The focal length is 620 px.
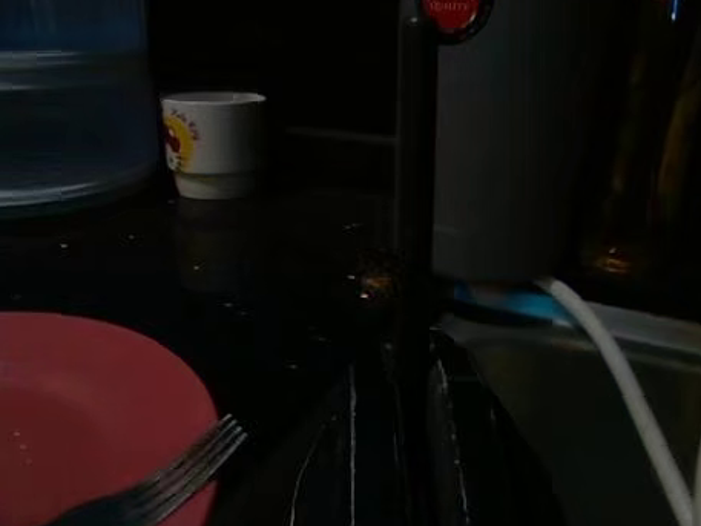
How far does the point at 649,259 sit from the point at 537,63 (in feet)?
0.495

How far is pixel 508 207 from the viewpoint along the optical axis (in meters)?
0.357

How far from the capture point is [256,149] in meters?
0.527

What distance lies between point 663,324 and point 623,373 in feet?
0.161

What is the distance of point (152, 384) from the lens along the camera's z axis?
0.762ft

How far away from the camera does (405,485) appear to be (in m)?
0.072

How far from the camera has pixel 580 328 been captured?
37.1 cm

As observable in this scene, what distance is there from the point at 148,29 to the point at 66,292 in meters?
0.299

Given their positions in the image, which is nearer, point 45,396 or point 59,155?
point 45,396

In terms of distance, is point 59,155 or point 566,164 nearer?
point 566,164

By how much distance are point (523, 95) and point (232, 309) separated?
194 mm

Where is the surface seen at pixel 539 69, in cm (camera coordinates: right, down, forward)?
(9.9, -10.3, 32.6)

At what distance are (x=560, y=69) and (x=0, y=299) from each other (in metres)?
0.326

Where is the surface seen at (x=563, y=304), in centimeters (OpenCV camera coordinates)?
(12.8, 2.5, 37.2)

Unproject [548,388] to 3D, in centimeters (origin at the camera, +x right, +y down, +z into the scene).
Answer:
(11.4, 7.2, 35.7)

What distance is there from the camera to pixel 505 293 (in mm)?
389

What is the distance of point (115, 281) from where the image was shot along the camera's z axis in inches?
14.39

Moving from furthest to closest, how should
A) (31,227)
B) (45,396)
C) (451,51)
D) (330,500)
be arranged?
(31,227), (451,51), (45,396), (330,500)

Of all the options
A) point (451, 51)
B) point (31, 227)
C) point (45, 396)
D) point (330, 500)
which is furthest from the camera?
point (31, 227)

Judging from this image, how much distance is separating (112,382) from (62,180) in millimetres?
307

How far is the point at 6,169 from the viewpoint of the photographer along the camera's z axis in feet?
1.588

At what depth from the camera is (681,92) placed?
349 mm

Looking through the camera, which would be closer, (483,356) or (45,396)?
(45,396)
